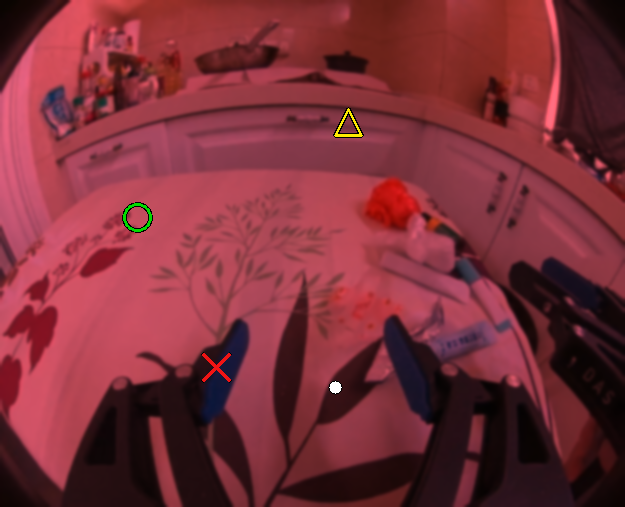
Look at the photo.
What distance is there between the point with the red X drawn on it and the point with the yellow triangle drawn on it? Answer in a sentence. A straight line from the point with the red X drawn on it to the point with the yellow triangle drawn on it would be 0.704 m long.
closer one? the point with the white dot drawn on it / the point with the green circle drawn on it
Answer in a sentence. Of the point with the white dot drawn on it and the point with the green circle drawn on it, the one in front from the camera's view is the point with the white dot drawn on it.
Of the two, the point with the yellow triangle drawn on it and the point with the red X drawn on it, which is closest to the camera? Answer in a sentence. From the camera's viewpoint, the closer of the point with the yellow triangle drawn on it and the point with the red X drawn on it is the point with the red X drawn on it.
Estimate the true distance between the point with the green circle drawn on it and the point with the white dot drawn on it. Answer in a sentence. A string stretched from the point with the green circle drawn on it to the point with the white dot drawn on it would measure 0.336 m.
